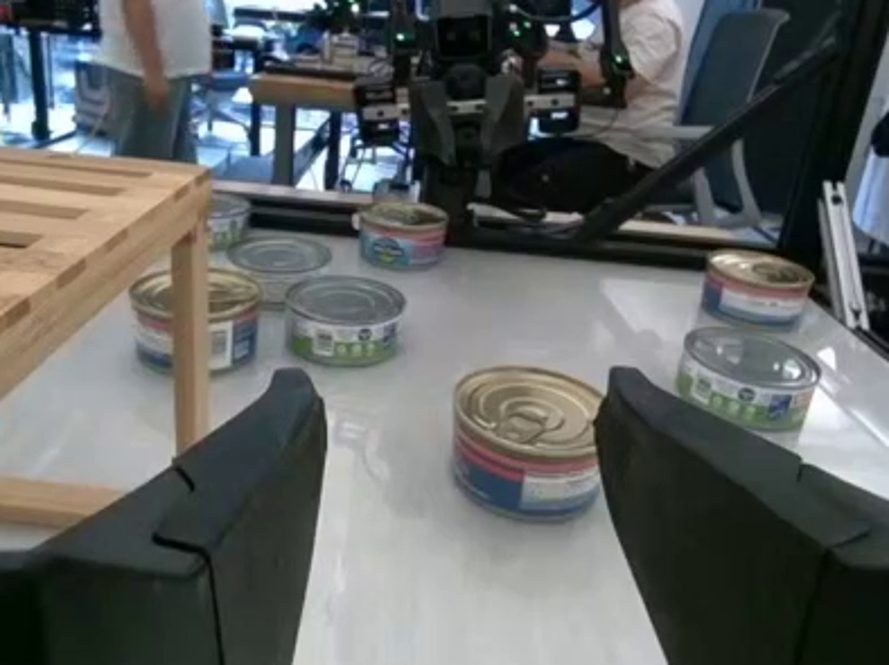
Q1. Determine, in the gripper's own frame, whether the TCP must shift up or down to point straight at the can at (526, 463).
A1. Shift down.

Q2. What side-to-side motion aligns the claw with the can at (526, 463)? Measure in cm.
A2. From here, 5.0 cm to the right.

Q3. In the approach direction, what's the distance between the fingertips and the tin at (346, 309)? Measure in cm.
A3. About 33.4 cm along the axis.

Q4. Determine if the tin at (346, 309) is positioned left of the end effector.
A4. yes

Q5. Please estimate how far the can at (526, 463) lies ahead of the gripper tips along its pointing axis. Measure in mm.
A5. The can at (526, 463) is 182 mm ahead.

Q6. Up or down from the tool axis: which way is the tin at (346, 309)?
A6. Move the gripper down.

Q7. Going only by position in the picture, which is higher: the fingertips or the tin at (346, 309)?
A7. In the picture, the tin at (346, 309) appears higher than the fingertips.

